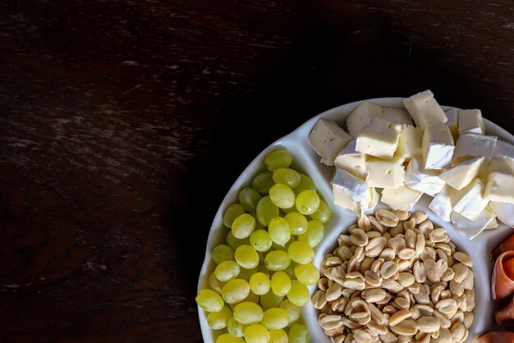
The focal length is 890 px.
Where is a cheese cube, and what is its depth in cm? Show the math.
Location: (378, 139)
Endpoints: (355, 148), (401, 129)
Size in the image = sqrt((401 - 355)**2 + (148 - 129)**2) = 50 px
True size ~ 2.8 cm
Depth = focal length * true size / size in the image = 890 * 2.8 / 50 = 49.8 cm
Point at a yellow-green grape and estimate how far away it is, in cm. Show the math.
Location: (248, 313)
Endpoints: (233, 311), (263, 313)
Size in the image = sqrt((263 - 233)**2 + (313 - 311)**2) = 30 px
True size ~ 1.8 cm
Depth = focal length * true size / size in the image = 890 * 1.8 / 30 = 53.4 cm
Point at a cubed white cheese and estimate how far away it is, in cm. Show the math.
Location: (328, 140)
Endpoints: (323, 119), (332, 165)
Size in the image = sqrt((332 - 323)**2 + (165 - 119)**2) = 47 px
True size ~ 2.8 cm
Depth = focal length * true size / size in the image = 890 * 2.8 / 47 = 53.0 cm
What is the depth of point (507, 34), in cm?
57.8
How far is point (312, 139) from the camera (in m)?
0.538
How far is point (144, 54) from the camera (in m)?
0.586
